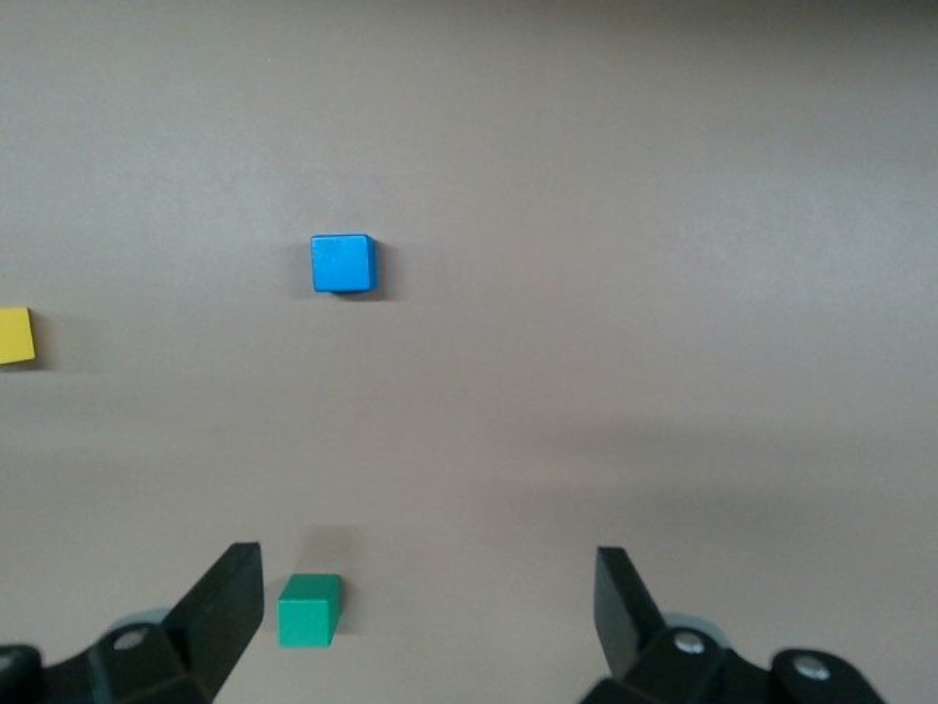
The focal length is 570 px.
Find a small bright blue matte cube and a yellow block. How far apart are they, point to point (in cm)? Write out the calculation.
Small bright blue matte cube: at (343, 257), depth ≈ 49.4 cm
Yellow block: at (18, 348), depth ≈ 52.6 cm
Gap across the image ≈ 32.3 cm
Depth gap = 52.6 - 49.4 = 3.2 cm
Distance = sqrt(gap across the image^2 + depth gap^2) = sqrt(32.3^2 + 3.2^2) = 32.5 cm
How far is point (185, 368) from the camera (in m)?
0.55
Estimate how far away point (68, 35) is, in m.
0.51
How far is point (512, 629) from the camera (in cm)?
59.3
